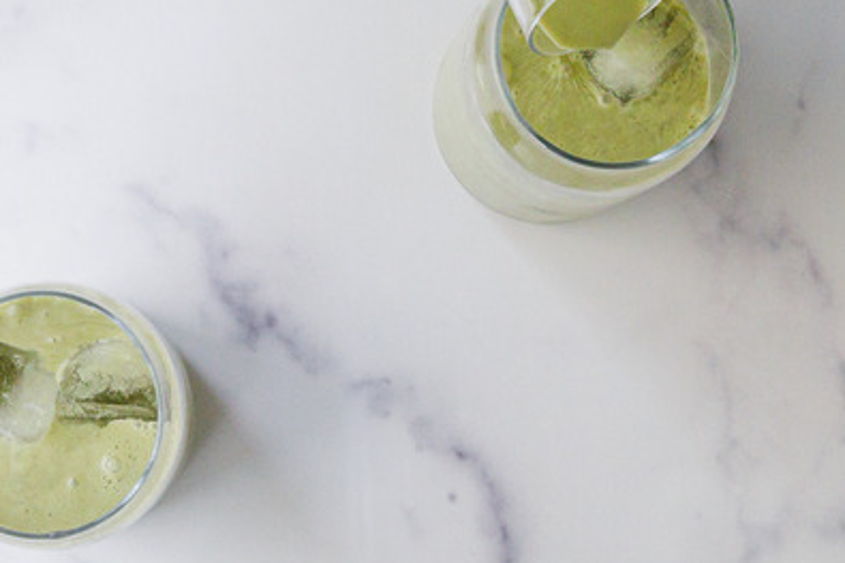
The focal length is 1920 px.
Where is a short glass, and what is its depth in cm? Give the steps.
Pixel: (538, 161)
Opposite edges: (443, 159), (736, 63)
Apparent size = √((736 - 443)² + (159 - 63)²) = 308 px
Real size ≈ 9.5 cm
Depth = focal length × real size / apparent size = 1920 × 9.5 / 308 = 59.2 cm
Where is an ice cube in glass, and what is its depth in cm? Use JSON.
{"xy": [5, 390], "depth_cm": 61.9}
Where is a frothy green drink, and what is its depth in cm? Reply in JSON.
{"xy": [54, 416], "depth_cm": 61.8}
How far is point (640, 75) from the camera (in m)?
0.590
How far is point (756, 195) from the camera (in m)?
0.655
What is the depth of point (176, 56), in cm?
67.1
